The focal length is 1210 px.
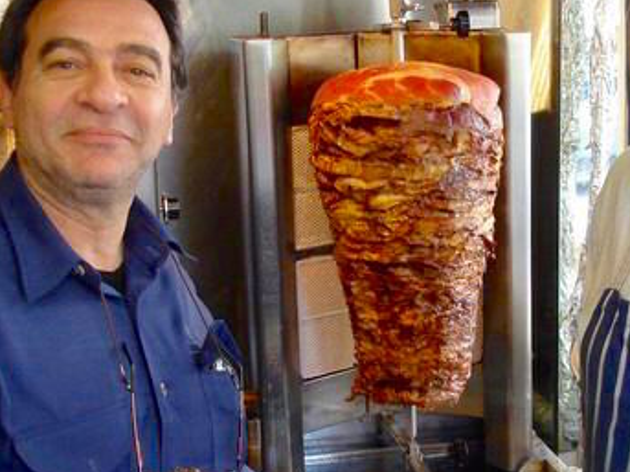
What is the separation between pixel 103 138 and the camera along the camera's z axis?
5.05 ft

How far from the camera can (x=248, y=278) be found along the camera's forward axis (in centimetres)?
245

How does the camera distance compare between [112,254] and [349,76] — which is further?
[349,76]

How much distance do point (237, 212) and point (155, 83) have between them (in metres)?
1.12

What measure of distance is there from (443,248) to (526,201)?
387mm

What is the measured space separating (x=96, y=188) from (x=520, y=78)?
1.04 m

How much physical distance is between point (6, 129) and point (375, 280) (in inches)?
26.7

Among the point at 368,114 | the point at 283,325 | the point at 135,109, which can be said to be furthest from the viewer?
the point at 283,325

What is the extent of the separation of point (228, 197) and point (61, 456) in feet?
4.23

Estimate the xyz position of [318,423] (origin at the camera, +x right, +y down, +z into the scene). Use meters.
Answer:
(0.01, 0.39, 2.53)

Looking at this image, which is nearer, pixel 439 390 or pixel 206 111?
pixel 439 390

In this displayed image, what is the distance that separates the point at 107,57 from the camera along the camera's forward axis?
5.17ft

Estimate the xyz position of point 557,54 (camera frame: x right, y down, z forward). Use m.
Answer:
(0.56, -0.42, 2.80)

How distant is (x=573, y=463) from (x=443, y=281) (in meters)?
0.97

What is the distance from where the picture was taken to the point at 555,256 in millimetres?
2825

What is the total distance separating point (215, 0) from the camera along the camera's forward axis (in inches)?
104

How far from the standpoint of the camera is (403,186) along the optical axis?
2.03 metres

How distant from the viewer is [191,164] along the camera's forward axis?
8.77ft

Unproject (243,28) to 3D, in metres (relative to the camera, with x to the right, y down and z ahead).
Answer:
(-0.15, -0.45, 2.67)

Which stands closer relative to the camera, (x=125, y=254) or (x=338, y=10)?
(x=125, y=254)

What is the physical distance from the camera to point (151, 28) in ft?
5.32

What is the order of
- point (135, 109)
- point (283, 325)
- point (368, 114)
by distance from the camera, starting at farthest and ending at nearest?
point (283, 325), point (368, 114), point (135, 109)

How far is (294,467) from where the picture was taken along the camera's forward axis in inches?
95.5
